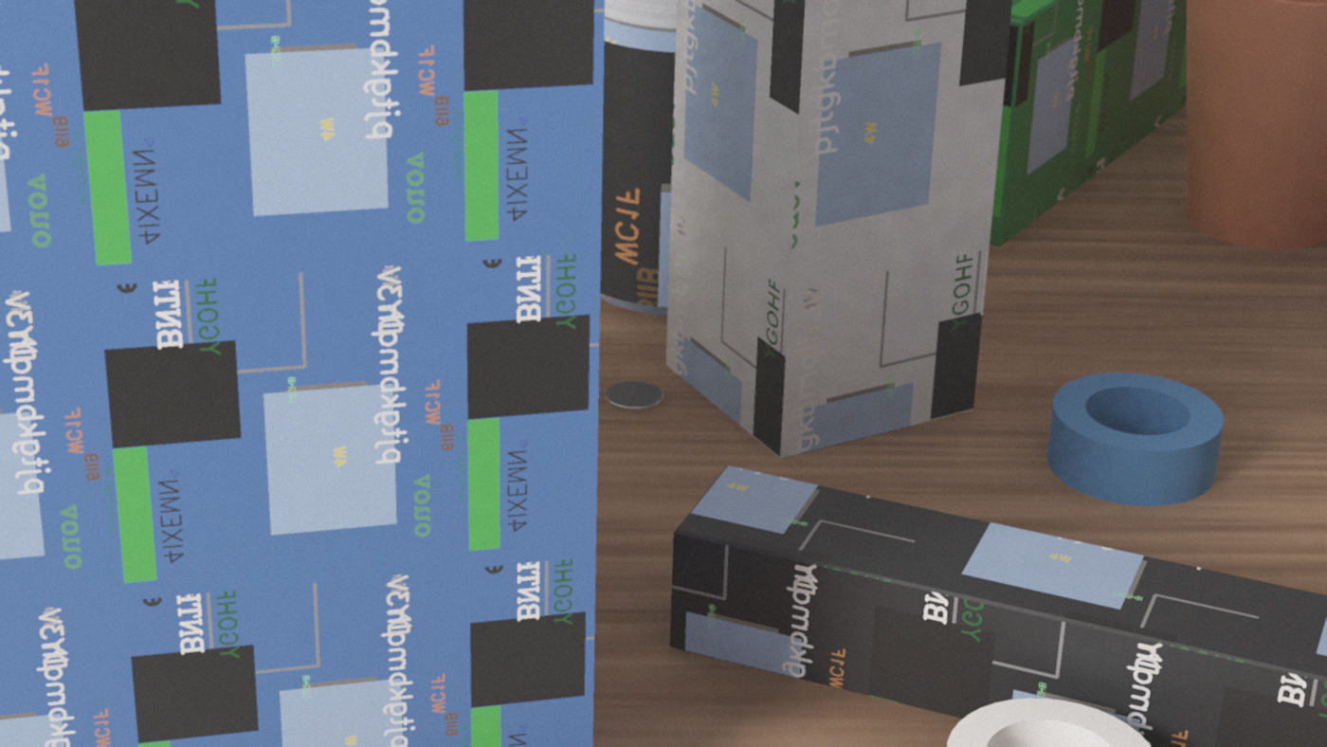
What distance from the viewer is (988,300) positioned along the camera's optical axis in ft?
2.800

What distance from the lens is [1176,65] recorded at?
39.78 inches

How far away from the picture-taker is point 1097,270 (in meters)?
0.879

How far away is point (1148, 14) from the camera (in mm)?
964

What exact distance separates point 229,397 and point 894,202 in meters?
0.278

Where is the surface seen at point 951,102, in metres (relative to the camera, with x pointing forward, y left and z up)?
(0.719, -0.086, 0.081)

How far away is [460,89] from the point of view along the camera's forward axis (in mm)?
484

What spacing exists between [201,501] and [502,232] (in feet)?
0.286

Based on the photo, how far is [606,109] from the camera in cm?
80.4

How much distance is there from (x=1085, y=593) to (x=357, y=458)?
199mm

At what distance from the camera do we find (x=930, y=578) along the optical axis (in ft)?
2.011

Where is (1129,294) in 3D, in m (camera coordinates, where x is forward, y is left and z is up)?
(0.861, -0.166, 0.028)

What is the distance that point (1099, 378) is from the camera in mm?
757

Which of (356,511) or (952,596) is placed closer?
(356,511)

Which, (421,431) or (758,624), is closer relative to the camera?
(421,431)

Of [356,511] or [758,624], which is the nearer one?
[356,511]

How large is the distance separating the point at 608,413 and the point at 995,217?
0.199m
